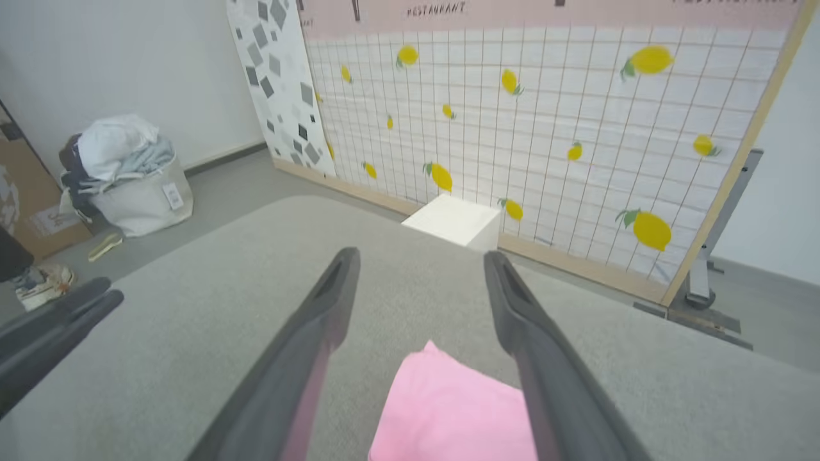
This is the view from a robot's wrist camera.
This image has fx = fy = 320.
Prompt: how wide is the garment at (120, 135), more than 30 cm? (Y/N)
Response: N

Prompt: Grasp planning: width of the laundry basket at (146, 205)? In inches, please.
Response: About 9.0 in

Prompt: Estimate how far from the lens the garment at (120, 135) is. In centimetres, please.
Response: About 126.2 cm

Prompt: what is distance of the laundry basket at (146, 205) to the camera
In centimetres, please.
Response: About 132.5 cm

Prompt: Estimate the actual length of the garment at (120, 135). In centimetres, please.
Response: About 30.9 cm

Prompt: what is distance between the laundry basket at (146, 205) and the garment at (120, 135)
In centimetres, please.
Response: About 30.0 cm

